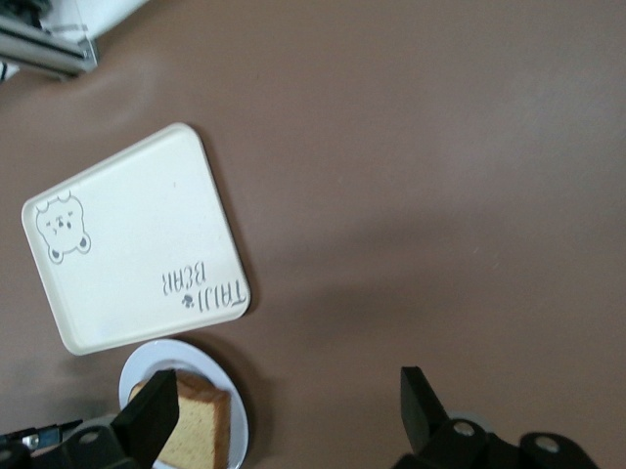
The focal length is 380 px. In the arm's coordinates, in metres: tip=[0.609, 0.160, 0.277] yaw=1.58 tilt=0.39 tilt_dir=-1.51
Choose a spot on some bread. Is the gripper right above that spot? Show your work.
Bread: at (201, 430)
Going straight down, the gripper lands at: (398, 257)
Offset right in the picture ≈ -0.228 m
Offset up in the picture ≈ -0.222 m
Picture right, in the arm's axes = (cos(yaw), sin(yaw)) = (cos(1.58), sin(1.58)) = (-0.009, 1.000)
Picture up, in the arm's axes = (-sin(yaw), cos(yaw)) = (-1.000, -0.009)
Move = offset right × picture right + offset up × picture up = -0.228 × (-0.009, 1.000) + (-0.222) × (-1.000, -0.009) = (0.224, -0.226) m
New position = tip + move = (0.609, 0.160) + (0.224, -0.226) = (0.833, -0.066) m
Length of the move = √(0.224² + (-0.226)²) = 0.318 m
Lined up (within 0.02 m)? 0.318 ≥ 0.02, so no
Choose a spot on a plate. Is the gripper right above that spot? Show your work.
Plate: at (157, 355)
Going straight down, the gripper lands at: (398, 257)
Offset right in the picture ≈ -0.328 m
Offset up in the picture ≈ -0.156 m
Picture right, in the arm's axes = (cos(yaw), sin(yaw)) = (cos(1.58), sin(1.58)) = (-0.009, 1.000)
Picture up, in the arm's axes = (-sin(yaw), cos(yaw)) = (-1.000, -0.009)
Move = offset right × picture right + offset up × picture up = -0.328 × (-0.009, 1.000) + (-0.156) × (-1.000, -0.009) = (0.159, -0.327) m
New position = tip + move = (0.609, 0.160) + (0.159, -0.327) = (0.768, -0.167) m
Length of the move = √(0.159² + (-0.327)²) = 0.364 m
Lined up (within 0.02 m)? 0.364 ≥ 0.02, so no
